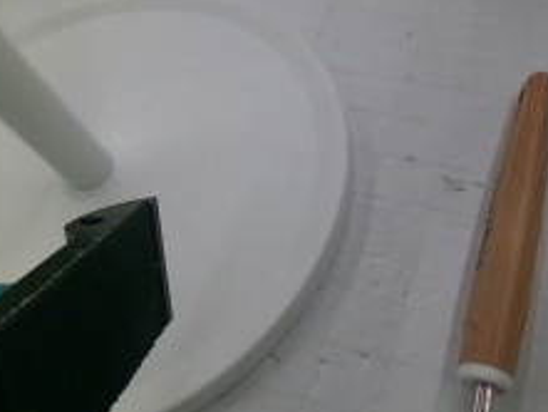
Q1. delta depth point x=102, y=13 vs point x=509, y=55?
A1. 2.2 inches

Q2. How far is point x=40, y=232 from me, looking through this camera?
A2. 8.8 inches

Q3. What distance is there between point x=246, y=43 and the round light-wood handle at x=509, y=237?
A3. 5.8 inches

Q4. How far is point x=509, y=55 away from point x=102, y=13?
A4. 7.7 inches

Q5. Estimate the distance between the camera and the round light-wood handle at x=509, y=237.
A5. 6.4 inches

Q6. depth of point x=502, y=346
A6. 5.8 inches

